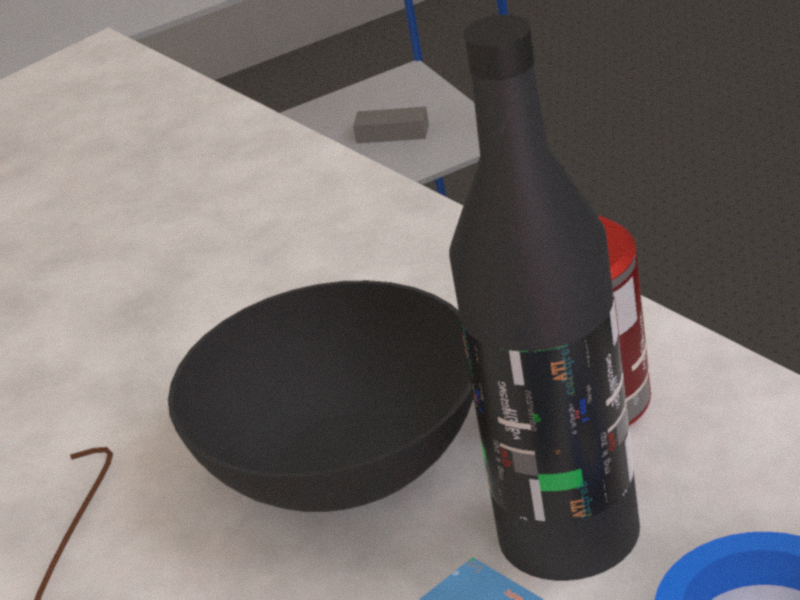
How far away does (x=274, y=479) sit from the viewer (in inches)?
39.48

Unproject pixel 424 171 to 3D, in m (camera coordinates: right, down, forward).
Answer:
(0.026, -0.136, 2.039)

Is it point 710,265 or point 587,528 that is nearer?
point 587,528

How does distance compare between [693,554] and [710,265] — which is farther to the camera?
[710,265]

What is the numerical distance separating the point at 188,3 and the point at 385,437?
0.833 metres

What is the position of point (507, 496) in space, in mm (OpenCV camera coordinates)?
(55, 100, 977)

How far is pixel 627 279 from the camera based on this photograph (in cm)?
103.4

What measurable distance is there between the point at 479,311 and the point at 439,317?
20.1cm

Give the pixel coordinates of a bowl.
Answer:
(325,394)

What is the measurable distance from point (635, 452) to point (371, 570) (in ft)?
0.538

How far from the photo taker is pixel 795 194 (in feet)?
9.448

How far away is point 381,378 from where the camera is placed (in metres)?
1.137

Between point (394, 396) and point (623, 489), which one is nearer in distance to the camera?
point (623, 489)

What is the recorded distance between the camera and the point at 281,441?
1119 millimetres

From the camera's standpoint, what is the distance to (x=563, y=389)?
36.37 inches

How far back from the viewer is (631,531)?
1000 millimetres

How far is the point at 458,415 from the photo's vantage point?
1029mm

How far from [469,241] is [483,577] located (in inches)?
6.14
